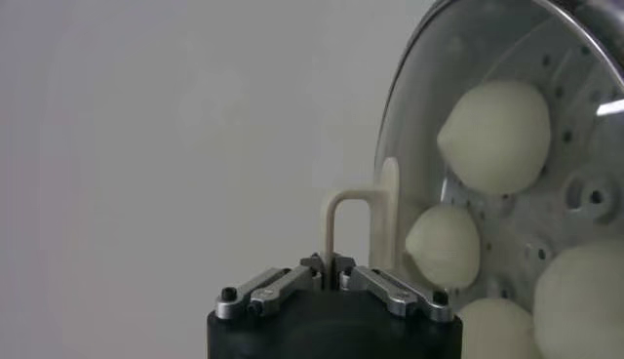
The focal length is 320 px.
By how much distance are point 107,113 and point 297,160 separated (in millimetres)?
306

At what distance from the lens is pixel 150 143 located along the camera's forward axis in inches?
19.89

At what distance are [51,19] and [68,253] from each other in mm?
362

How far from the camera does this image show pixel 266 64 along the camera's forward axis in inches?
19.19

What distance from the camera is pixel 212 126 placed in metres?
0.507

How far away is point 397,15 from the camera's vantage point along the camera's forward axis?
480mm

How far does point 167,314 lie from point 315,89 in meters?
0.435

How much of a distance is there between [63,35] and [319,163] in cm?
43.4

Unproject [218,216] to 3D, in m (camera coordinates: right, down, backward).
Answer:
(-0.153, 0.057, -0.519)

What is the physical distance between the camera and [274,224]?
1.709 ft

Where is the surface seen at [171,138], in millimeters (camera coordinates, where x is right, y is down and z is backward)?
(-226, -68, -506)

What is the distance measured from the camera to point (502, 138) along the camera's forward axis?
190mm

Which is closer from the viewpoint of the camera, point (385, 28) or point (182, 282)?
point (385, 28)

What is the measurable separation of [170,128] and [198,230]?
16.9 centimetres

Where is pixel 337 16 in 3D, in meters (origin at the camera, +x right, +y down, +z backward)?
(0.037, -0.248, -0.481)

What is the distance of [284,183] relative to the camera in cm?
51.9

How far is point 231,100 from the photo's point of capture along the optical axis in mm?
498

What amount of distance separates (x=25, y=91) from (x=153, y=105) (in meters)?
0.196

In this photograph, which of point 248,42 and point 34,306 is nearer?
point 248,42

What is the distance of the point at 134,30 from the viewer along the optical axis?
18.97 inches

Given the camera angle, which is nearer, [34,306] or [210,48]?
[210,48]
